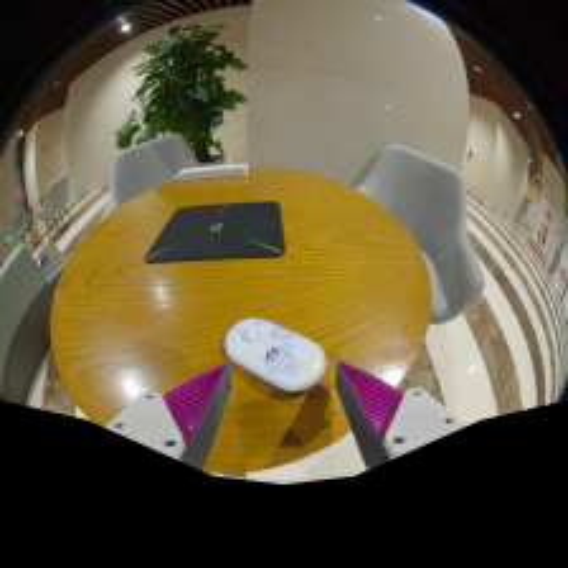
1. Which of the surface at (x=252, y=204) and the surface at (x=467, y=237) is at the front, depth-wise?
surface at (x=252, y=204)
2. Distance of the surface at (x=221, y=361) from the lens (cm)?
22.6
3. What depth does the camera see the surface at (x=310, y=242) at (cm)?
38.2
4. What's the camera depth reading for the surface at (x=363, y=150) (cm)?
100.2
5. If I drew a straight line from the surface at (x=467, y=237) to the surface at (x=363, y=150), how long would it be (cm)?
71.0
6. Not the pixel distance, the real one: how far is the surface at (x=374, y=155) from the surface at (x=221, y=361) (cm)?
126.3
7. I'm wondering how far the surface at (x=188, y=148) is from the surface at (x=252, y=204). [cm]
101.3
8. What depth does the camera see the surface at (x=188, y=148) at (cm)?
107.4
